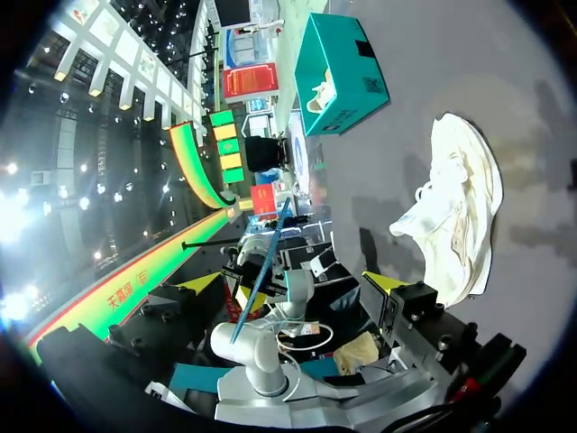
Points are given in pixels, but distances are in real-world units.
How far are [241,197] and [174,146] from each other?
3.670m

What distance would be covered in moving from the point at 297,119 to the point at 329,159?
169.79 inches

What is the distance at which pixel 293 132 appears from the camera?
5.231 metres

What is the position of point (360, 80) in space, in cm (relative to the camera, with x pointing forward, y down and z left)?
(34.2, -28.4, -15.2)

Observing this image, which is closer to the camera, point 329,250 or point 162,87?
point 329,250

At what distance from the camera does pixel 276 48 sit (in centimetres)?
483.4

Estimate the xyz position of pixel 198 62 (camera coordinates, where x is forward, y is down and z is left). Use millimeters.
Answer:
(6567, -7127, 4621)

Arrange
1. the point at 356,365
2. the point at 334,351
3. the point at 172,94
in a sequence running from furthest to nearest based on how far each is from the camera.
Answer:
1. the point at 172,94
2. the point at 334,351
3. the point at 356,365

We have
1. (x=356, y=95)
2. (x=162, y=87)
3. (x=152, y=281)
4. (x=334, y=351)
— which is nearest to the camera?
(x=356, y=95)

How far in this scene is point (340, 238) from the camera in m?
0.938

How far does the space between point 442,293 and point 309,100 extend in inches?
29.64

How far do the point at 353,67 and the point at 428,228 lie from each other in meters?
0.386

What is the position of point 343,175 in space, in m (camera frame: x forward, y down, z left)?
(0.759, -0.131, -0.210)

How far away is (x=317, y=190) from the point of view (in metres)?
4.248

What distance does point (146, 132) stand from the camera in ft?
15.942

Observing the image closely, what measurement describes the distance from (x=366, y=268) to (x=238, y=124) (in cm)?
822.8

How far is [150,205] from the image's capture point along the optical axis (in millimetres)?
5195

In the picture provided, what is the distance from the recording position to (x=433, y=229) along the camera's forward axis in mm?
156

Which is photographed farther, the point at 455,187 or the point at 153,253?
the point at 153,253

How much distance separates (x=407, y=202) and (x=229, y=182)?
802.3 centimetres

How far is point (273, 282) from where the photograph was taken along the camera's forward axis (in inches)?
14.84

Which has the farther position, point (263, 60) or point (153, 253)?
point (263, 60)

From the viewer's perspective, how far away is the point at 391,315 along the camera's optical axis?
2.71 inches
